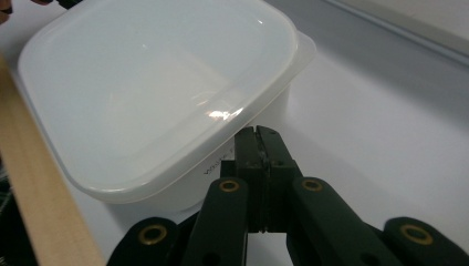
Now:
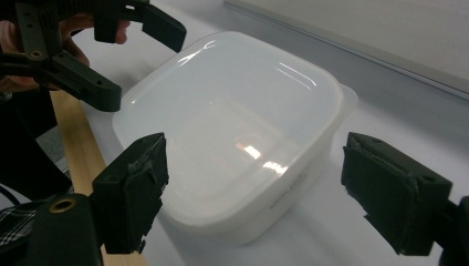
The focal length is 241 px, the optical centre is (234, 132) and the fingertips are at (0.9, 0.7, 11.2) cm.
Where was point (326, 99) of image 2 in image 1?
[280, 45]
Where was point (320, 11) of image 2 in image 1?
out of view
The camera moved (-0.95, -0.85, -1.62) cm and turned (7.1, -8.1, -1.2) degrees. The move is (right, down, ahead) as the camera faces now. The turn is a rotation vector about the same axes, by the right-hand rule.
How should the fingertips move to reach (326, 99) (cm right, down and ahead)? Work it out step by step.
In image 1: (280, 45)
Lens distortion: small
Without the rotation = (280, 45) rotated by (-7.1, 8.1, 1.2) degrees = (316, 76)
Parallax in y = 76 - 99 = -23 px
Pixels from centre = 76 - 132 = -56 px
Depth = (focal length * move down - pixels from centre * move ahead) / parallax = (241 * (-0.85) - (-56) * (-1.62)) / (-23) = (-204.85 - 90.72) / (-23) = -295.57 / (-23) = 12.9 cm
Right of the camera = (x - centre x) * depth / focal length = (326 - 234) * 12.9 / 241 = 4.9 cm
Down from the camera = (y - centre y) * depth / focal length = (99 - 132) * 12.9 / 241 = -1.8 cm
Offset = (right, down, depth) - fingertips = (4.9, -1.8, 12.9) - (0.9, 0.7, 11.2) = (4.0, -2.5, 1.7) cm
Would the fingertips close on that exact spot? no
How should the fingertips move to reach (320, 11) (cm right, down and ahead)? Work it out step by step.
In image 1: out of view, so can't triangulate
Depth by eye ~ 24.4 cm
Right of the camera = (x - centre x) * depth / focal length = (320 - 234) * 24.4 / 241 = 8.7 cm
Down from the camera = (y - centre y) * depth / focal length = (11 - 132) * 24.4 / 241 = -12.3 cm
Offset = (right, down, depth) - fingertips = (8.7, -12.3, 24.4) - (0.9, 0.7, 11.2) = (7.8, -13.0, 13.2) cm
Would the fingertips close on that exact spot? no
